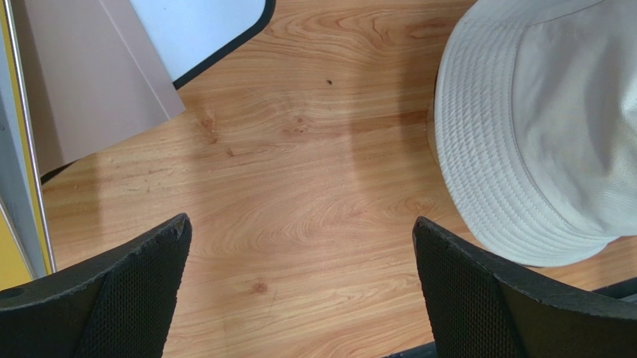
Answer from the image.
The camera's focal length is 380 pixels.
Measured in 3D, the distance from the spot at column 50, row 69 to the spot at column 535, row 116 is 33 cm.
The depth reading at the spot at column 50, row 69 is 23 cm.
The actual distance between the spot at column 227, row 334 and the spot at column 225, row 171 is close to 17 cm.
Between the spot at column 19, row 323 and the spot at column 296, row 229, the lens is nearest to the spot at column 19, row 323.
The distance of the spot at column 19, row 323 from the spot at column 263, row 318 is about 36 cm.
